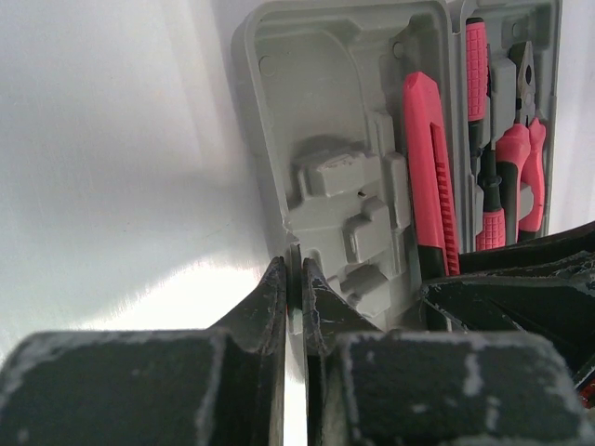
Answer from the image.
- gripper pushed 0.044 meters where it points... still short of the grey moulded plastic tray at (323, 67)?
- yes
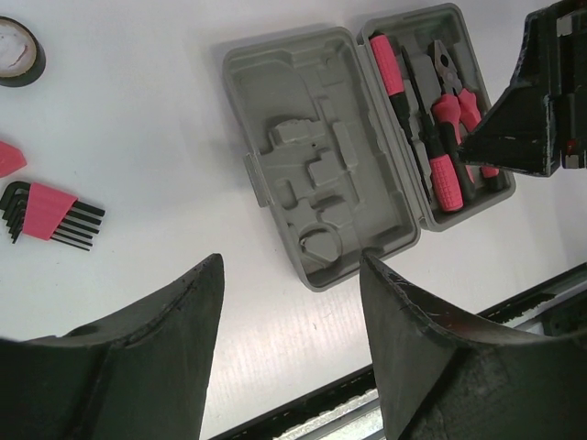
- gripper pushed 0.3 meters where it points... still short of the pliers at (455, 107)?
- no
